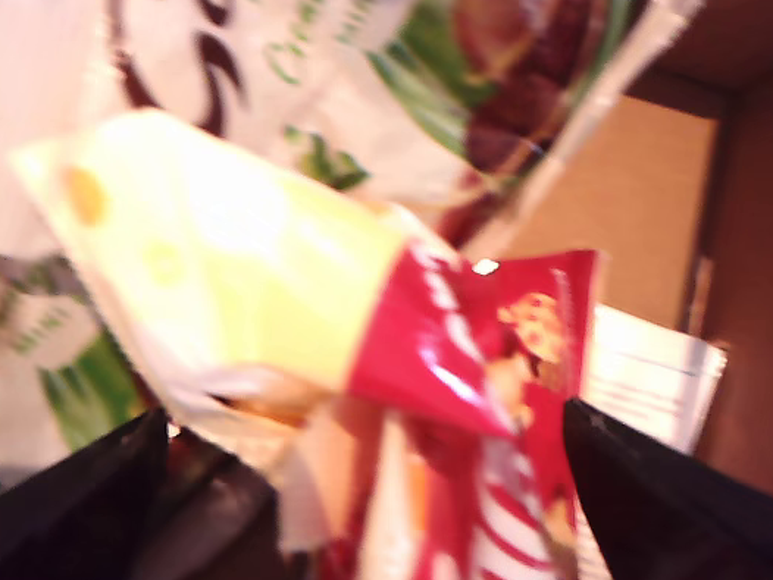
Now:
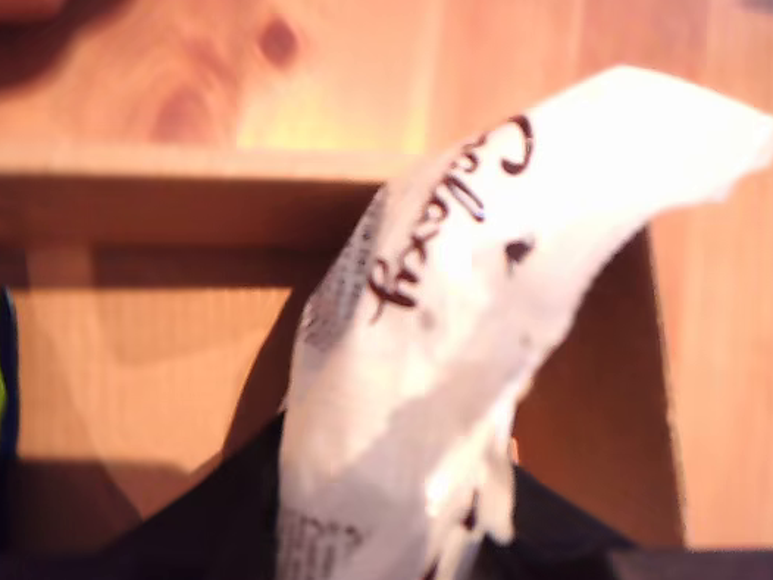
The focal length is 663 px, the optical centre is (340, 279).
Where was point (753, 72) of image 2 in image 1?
out of view
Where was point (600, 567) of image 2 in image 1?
on the gripper
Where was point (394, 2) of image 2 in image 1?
out of view
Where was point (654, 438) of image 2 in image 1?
out of view
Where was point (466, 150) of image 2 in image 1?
out of view
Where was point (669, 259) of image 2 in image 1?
out of view
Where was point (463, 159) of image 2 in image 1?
out of view
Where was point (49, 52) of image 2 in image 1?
out of view
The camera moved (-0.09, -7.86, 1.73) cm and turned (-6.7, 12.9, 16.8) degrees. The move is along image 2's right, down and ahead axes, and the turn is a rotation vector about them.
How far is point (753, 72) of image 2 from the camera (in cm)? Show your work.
Same point in image 1: out of view, so can't triangulate
Estimated depth ≈ 22.0 cm
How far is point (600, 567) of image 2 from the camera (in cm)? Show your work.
Same point in image 1: it moves with the camera, so can't triangulate
Estimated depth ≈ 5.7 cm
